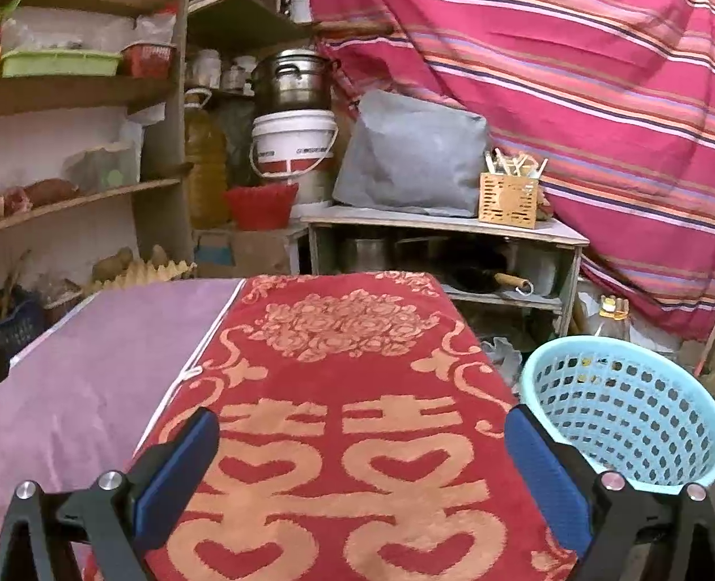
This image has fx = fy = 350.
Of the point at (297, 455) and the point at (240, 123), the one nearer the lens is the point at (297, 455).
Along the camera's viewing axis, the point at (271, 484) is 213 mm out.
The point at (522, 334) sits 1087 mm from the camera.
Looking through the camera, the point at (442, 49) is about 983 mm away.
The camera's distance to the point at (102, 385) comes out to 314 mm.
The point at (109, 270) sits 819 mm from the camera.
